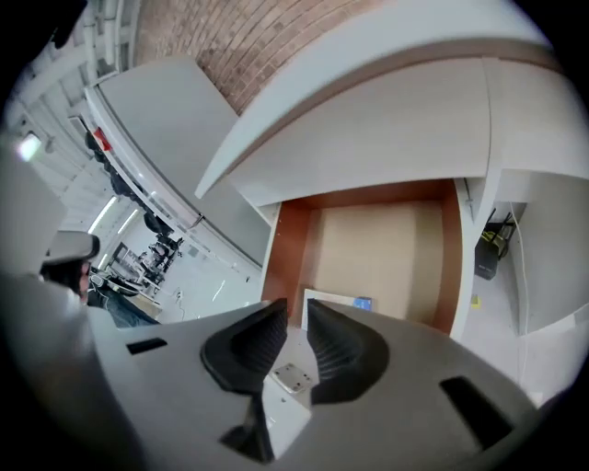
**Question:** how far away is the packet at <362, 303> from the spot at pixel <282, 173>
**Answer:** 23.4 cm

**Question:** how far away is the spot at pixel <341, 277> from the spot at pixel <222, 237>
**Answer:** 51.6 cm

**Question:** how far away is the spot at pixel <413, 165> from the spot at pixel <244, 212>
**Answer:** 65.7 cm

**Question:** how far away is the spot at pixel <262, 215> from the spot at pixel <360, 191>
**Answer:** 19.6 cm

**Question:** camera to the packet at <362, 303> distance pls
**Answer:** 20.6 cm

